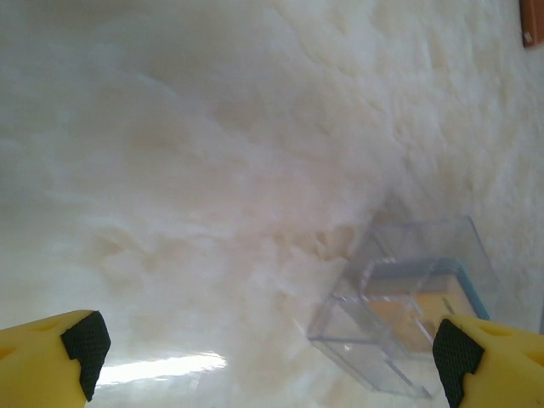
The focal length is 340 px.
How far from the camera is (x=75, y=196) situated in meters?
0.134

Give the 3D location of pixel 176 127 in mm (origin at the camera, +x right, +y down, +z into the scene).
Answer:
(-42, -38, 157)

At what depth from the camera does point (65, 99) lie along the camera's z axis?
0.129 metres

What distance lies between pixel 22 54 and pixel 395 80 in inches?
9.39

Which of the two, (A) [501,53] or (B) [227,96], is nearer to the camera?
(B) [227,96]

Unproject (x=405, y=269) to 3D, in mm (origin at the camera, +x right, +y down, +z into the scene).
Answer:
(95, 42, 226)

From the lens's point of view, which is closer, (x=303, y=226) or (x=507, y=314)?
(x=303, y=226)

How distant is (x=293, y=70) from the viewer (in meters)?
0.197

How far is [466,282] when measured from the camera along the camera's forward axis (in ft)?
0.679

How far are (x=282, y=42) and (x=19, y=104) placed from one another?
13.4cm

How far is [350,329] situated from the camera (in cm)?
25.3

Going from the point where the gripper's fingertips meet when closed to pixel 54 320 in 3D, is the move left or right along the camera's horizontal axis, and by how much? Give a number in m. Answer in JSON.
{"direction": "left", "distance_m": 0.054}

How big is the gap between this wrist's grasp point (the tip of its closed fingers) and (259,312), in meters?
0.108

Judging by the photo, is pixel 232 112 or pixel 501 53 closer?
pixel 232 112

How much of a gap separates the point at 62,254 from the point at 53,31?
8.6cm

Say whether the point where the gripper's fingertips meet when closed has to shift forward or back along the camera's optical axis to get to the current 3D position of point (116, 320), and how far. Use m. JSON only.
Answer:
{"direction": "forward", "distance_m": 0.055}

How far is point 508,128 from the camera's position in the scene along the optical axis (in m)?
0.413

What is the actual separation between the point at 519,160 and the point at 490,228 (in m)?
0.118

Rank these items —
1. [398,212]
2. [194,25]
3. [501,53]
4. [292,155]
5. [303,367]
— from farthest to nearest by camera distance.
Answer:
[501,53] > [398,212] > [303,367] > [292,155] > [194,25]

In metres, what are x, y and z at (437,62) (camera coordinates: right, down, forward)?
(0.152, -0.129, 0.295)

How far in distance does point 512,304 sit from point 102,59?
1.943 ft

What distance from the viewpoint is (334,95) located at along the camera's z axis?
0.720 ft

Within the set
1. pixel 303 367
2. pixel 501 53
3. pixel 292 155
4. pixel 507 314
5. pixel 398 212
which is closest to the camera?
pixel 292 155

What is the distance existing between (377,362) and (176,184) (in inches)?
9.11

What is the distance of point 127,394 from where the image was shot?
15.4cm

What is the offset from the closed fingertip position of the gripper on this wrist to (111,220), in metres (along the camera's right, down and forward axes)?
(-0.067, -0.028, 0.050)

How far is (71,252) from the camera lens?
0.135 m
